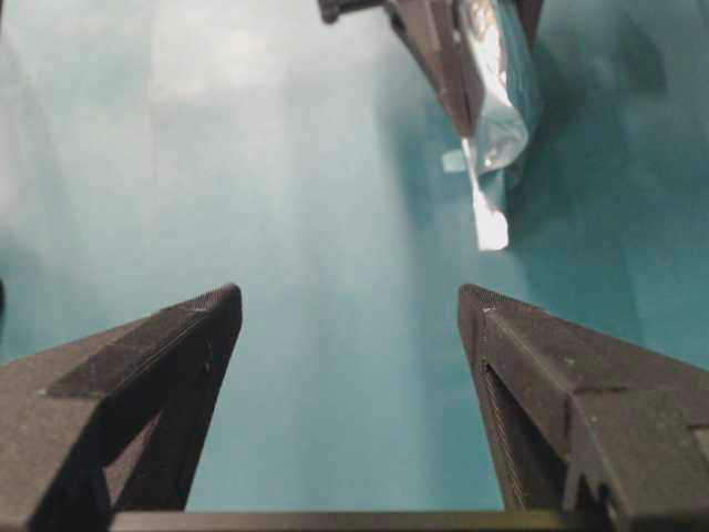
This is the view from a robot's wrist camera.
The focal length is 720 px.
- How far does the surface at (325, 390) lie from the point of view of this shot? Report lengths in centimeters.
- 22.4 cm.
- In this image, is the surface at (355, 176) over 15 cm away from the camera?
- Yes.
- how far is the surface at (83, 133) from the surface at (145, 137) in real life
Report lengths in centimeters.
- 2.7 cm.
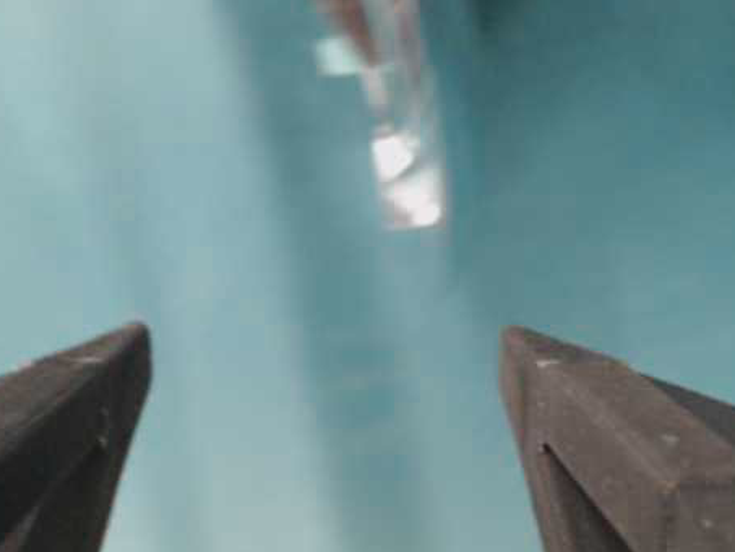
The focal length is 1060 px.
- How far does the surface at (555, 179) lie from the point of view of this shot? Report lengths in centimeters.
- 36.3 cm.
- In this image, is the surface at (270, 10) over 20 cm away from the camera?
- Yes.
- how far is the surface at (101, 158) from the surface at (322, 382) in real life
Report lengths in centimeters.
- 11.0 cm.
